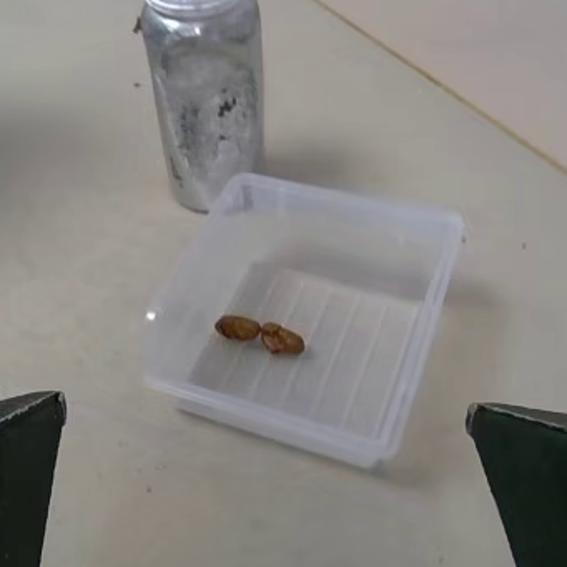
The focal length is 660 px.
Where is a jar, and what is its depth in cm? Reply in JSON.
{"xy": [200, 22], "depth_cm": 26.9}
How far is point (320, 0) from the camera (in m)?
0.47
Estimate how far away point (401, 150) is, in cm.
35.6
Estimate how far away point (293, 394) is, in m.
0.26
